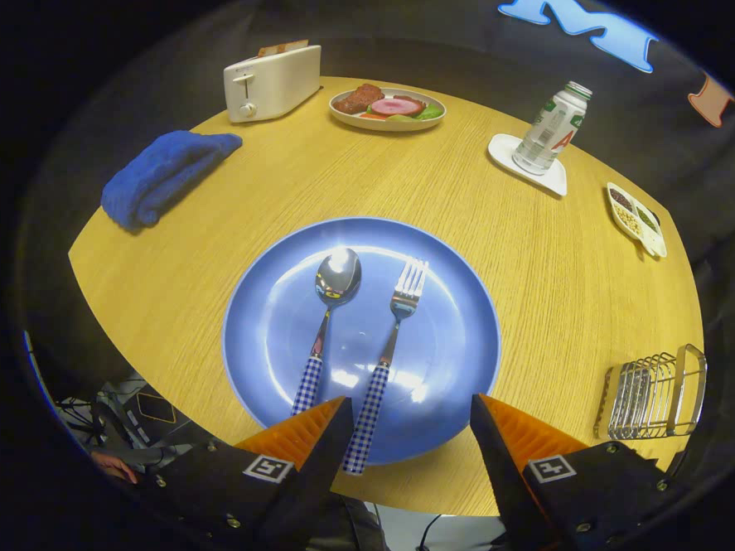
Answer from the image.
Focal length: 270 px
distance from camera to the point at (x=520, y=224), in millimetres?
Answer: 265 millimetres from the camera.
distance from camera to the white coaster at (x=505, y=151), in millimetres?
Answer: 351 millimetres from the camera.
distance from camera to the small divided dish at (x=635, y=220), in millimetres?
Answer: 284 millimetres from the camera.
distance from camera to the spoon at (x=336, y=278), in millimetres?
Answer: 201 millimetres from the camera.
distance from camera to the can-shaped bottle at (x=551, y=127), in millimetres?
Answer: 245 millimetres from the camera.
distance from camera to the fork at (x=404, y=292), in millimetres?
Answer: 209 millimetres from the camera.
